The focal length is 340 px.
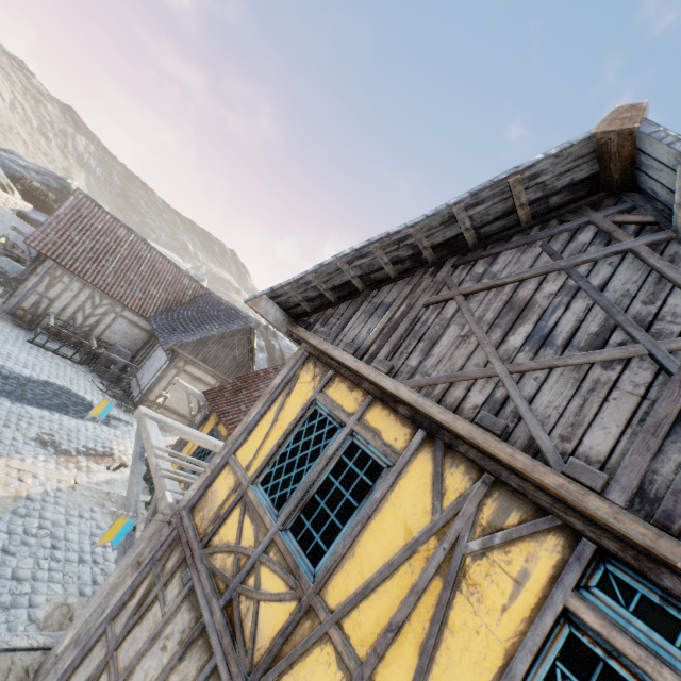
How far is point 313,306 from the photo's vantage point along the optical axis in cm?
503

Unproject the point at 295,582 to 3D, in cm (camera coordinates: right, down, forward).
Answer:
(-43, 231, 324)

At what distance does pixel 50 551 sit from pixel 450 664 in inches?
302

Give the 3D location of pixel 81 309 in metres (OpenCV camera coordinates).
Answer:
(-11.79, -1.43, 15.50)

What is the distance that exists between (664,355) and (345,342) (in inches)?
116

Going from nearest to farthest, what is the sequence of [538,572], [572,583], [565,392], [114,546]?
[572,583] < [538,572] < [565,392] < [114,546]

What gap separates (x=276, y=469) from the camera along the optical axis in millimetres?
4180

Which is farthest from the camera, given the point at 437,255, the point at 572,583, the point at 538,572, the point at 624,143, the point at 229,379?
the point at 229,379

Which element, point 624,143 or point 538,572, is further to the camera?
point 624,143

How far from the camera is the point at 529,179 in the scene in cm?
329

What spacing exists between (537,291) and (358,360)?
76.6 inches

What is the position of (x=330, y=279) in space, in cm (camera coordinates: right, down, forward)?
(-14, -82, 455)

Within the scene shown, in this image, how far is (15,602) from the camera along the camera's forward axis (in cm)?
532

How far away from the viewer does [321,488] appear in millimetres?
3662

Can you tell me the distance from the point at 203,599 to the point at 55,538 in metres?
5.22

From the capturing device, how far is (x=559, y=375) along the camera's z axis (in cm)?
269

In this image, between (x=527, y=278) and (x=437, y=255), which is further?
(x=437, y=255)

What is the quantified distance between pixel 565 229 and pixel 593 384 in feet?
5.53

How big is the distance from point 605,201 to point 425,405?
2.65 meters

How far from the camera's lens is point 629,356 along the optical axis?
2.48 m

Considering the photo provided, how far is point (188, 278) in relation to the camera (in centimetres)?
2025

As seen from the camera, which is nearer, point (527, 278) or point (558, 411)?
point (558, 411)

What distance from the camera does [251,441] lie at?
186 inches
